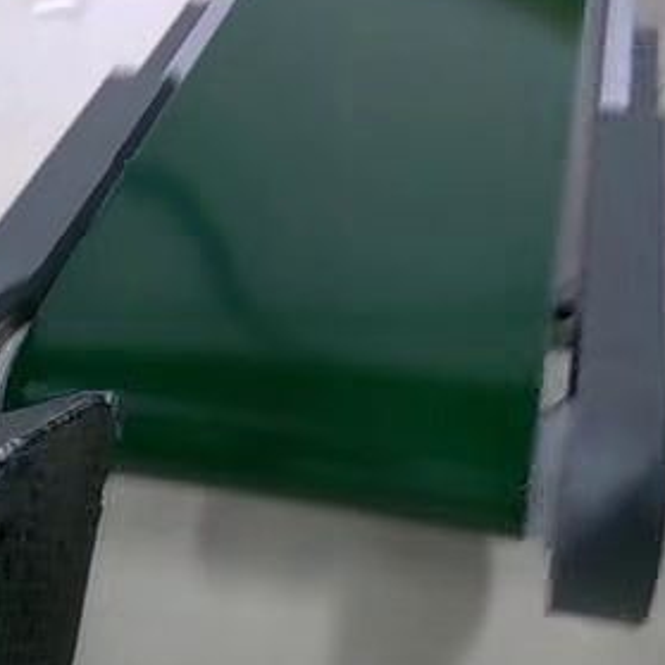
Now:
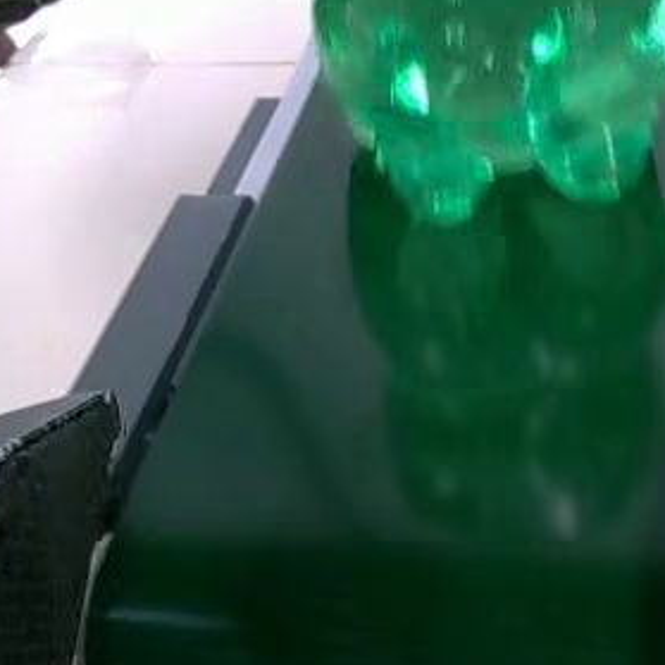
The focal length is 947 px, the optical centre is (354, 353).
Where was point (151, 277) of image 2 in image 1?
[85, 133]
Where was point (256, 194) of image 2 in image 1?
[179, 77]
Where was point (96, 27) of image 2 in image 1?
out of view
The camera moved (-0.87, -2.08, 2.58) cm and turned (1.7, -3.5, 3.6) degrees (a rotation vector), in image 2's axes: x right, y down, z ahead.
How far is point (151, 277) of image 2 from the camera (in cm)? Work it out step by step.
In image 1: (85, 133)
Lens distortion: small
With the camera's turn undone = (85, 133) rotated by (-1.7, 3.5, -3.6) degrees = (136, 181)
Disparity in y = 181 - 277 = -96 px
Pixels from centre = 181 - 353 = -172 px
Depth = (focal length × move down - pixels from centre × move ahead) / disparity = (947 × (-2.08) - (-172) × 2.58) / (-96) = (-1969.76 - (-443.76)) / (-96) = -1526 / (-96) = 15.9 cm
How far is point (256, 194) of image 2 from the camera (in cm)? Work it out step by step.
In image 1: (179, 77)
Lens distortion: small
With the camera's turn undone = (179, 77) rotated by (-1.7, 3.5, -3.6) degrees = (224, 119)
Disparity in y = 119 - 194 = -75 px
Pixels from centre = 119 - 353 = -234 px
Depth = (focal length × move down - pixels from centre × move ahead) / disparity = (947 × (-2.08) - (-234) × 2.58) / (-75) = (-1969.76 - (-603.72)) / (-75) = -1366.04 / (-75) = 18.2 cm
